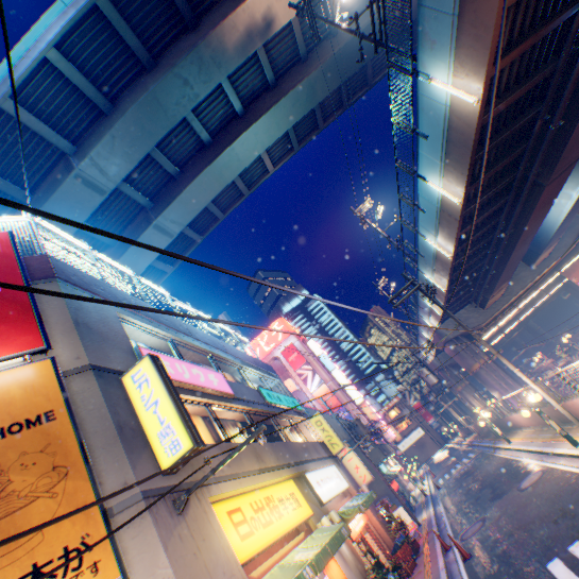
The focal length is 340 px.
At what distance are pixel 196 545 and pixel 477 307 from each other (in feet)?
98.7

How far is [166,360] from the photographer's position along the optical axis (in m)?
10.1

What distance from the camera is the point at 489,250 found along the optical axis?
21590mm

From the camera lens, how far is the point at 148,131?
742 inches

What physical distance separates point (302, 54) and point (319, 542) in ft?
84.7

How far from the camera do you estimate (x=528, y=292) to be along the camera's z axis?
30071mm

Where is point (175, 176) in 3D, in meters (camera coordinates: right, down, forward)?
(-7.48, -7.34, 22.84)

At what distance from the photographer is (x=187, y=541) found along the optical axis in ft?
19.0

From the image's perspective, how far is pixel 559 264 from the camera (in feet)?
99.0

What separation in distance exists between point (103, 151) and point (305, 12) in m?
11.8

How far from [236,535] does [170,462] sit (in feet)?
7.68

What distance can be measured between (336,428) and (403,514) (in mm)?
12807

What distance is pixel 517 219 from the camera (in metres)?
18.1

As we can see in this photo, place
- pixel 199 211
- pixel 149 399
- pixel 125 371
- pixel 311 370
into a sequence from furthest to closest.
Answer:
pixel 311 370 → pixel 199 211 → pixel 125 371 → pixel 149 399

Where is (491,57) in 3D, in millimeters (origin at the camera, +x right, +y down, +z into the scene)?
(5454, -6219, 9484)

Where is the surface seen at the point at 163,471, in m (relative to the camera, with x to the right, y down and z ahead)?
(-1.44, 2.08, 3.79)

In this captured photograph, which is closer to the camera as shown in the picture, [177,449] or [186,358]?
[177,449]

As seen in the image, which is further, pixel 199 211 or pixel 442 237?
pixel 199 211

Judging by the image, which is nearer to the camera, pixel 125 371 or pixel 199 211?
pixel 125 371

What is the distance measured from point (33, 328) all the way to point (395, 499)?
29539 mm

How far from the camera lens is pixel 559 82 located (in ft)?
39.0

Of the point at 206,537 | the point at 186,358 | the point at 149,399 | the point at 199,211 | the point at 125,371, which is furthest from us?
the point at 199,211

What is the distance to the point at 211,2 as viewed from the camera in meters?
18.3
